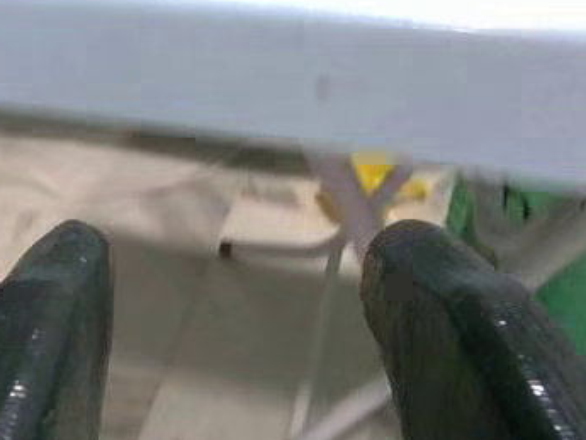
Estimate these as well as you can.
I want to know how far the point at (223, 366) is from the camera. Roughly is fine.
97 centimetres
Give the depth of the point at (571, 0) relative to the camera. Roughly is fine.
16 centimetres
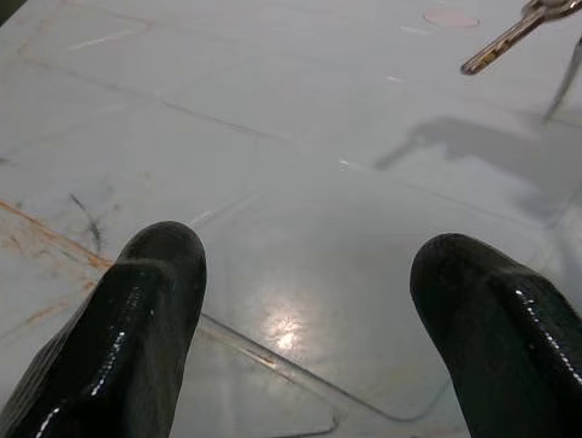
I want to know how far the point at (536, 246) is from the camera. Roughly is fine.
19 centimetres
Give the depth of the point at (422, 210) relative to the camera. Roughly is fine.
21 centimetres
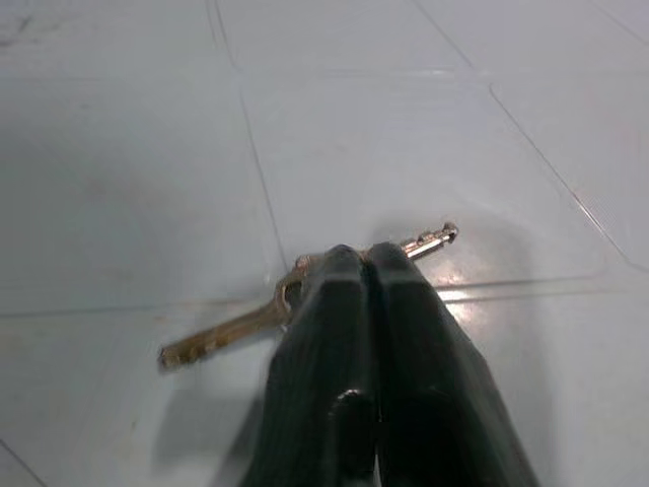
I want to know how far the keys at (235, 327) is from the camera. Roughly is fine.
11 centimetres
Give the depth of the point at (634, 132) relative to the camera. Roughly is fine.
17 centimetres
